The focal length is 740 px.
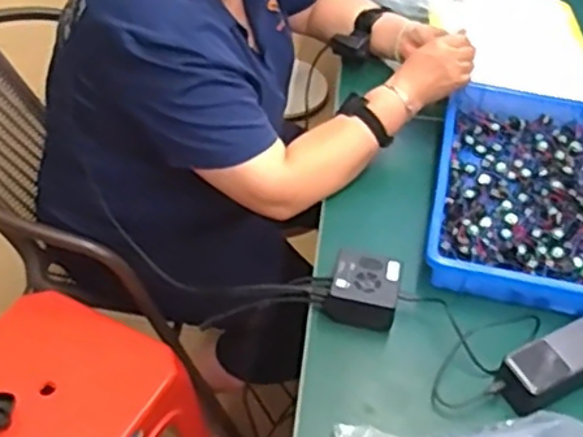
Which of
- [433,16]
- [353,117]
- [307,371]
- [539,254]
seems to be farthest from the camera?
[433,16]

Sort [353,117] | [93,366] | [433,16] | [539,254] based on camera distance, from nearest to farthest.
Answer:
[539,254], [353,117], [93,366], [433,16]

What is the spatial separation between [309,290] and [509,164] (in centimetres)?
35.8

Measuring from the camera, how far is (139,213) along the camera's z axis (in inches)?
41.45

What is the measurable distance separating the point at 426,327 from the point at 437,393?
74 millimetres

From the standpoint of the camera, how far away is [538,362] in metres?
0.767

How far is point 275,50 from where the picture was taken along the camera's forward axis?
1117mm

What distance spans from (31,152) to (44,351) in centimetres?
39.8

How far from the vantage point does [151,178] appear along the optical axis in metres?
1.029

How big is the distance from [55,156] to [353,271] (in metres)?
0.506

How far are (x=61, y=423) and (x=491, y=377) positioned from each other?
59.7 cm

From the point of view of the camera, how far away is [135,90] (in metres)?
0.898

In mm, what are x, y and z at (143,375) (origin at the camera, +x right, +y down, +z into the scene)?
(-213, 227, 1083)

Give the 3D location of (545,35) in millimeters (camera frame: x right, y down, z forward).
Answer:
(412, -296, 1184)

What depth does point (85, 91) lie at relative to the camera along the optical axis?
960mm

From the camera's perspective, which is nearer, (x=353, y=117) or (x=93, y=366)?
(x=353, y=117)

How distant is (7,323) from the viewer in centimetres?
113.4

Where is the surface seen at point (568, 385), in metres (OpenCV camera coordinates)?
(0.296, 0.179, 0.783)

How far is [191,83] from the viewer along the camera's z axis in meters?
0.887

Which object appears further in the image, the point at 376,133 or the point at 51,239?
the point at 51,239

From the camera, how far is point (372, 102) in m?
0.982

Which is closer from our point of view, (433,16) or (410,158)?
(410,158)

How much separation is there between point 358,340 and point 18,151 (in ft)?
2.507
